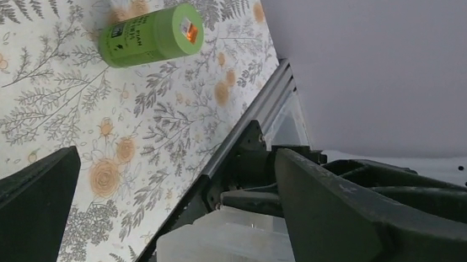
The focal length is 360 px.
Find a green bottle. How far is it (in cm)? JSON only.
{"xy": [149, 36], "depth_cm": 34.9}
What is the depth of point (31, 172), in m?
0.11
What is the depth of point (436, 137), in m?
0.73
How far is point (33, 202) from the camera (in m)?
0.11
